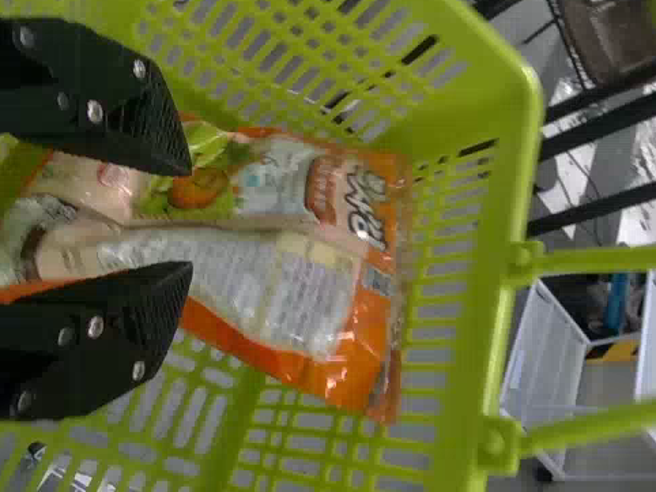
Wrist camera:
**Question:** What distance separates the surface at [534, 474] from the surface at [550, 47]?
A. 3.78 metres
B. 1.95 metres
**Answer:** B

**Question:** Which sits closer to the camera, the surface at [569, 241] or the surface at [634, 232], in this frame?
A. the surface at [569, 241]
B. the surface at [634, 232]
**Answer:** A

**Question:** What distance is there between the surface at [632, 57] and the surface at [569, 241]?
A. 0.78 metres
B. 0.36 metres
C. 0.16 metres
**Answer:** A

**Question:** I want to know how far the surface at [550, 47] is from the camera.
A. 2.52 metres
B. 4.82 metres
**Answer:** A

**Question:** Estimate the distance that separates the surface at [634, 232] and the surface at [596, 25].
A. 2.03 metres
B. 1.22 metres
**Answer:** B

**Question:** How far off is the surface at [596, 25] from whoever took this picture?
A. 3.88 metres
B. 1.01 metres
C. 1.98 metres
**Answer:** C

